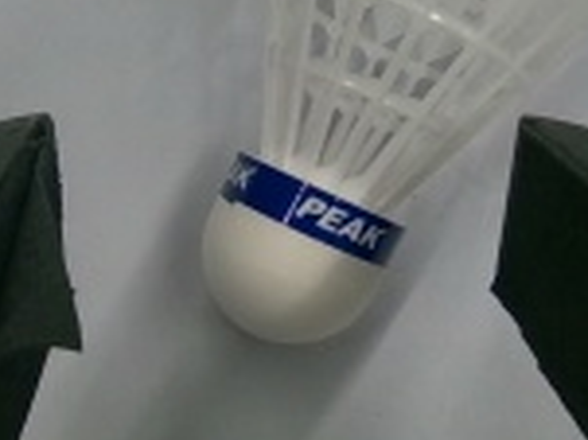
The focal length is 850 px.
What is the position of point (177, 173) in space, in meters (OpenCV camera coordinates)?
(-0.019, -0.007, 0.132)

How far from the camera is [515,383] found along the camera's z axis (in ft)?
0.446

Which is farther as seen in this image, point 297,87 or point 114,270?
point 114,270

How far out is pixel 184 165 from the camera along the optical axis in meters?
0.133

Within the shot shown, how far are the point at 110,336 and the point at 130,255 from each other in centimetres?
1.3

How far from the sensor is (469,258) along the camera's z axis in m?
0.138

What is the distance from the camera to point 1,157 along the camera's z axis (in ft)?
0.305

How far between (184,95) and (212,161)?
0.012m

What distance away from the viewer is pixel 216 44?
13.7 centimetres

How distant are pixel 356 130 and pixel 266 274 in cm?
2.2

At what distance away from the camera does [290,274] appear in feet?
0.360

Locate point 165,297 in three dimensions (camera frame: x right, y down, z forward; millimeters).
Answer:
(-20, 12, 129)

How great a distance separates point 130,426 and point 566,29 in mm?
82

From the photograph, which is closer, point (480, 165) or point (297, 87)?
point (297, 87)

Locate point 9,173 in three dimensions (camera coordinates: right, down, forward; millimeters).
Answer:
(-31, -5, 91)

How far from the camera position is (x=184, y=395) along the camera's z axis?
12.7 centimetres

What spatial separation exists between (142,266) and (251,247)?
0.087ft

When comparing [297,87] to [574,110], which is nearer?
[297,87]

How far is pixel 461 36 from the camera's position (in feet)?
0.336

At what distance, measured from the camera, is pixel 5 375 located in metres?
0.084

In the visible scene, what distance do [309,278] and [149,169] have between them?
0.036 m
